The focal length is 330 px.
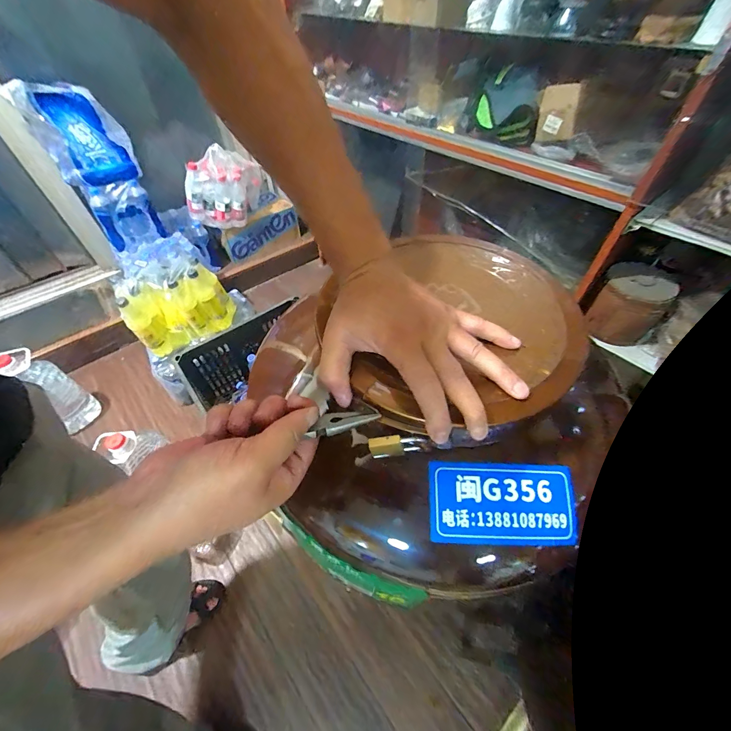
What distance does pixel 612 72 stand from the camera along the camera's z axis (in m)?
0.65

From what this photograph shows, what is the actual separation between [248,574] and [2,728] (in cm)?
64.5

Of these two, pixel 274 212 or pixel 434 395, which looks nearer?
pixel 434 395

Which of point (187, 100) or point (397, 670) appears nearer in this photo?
point (397, 670)

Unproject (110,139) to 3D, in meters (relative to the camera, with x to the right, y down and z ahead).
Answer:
(-0.885, -0.785, 1.145)

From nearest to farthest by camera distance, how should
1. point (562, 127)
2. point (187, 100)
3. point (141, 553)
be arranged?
point (141, 553) < point (562, 127) < point (187, 100)

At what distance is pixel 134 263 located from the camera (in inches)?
48.46

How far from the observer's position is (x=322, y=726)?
75.4cm

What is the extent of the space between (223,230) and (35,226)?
0.82 meters

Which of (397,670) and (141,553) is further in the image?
(397,670)

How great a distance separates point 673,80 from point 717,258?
1.423 ft

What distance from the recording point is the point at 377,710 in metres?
0.77

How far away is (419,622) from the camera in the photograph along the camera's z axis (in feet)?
2.81

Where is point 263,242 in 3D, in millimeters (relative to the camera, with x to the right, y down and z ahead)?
(-542, -657, 1756)

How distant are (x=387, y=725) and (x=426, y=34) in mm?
1675

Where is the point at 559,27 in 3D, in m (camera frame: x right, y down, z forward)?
(0.385, -0.670, 0.653)

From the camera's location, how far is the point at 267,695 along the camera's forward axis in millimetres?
783

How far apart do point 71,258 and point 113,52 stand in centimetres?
98.4

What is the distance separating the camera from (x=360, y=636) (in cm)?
85.4

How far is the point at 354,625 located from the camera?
2.852 ft

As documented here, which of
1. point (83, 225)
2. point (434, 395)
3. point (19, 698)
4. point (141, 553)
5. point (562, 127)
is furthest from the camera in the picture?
point (83, 225)

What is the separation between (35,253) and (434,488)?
7.026 ft

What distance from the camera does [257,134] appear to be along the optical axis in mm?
247
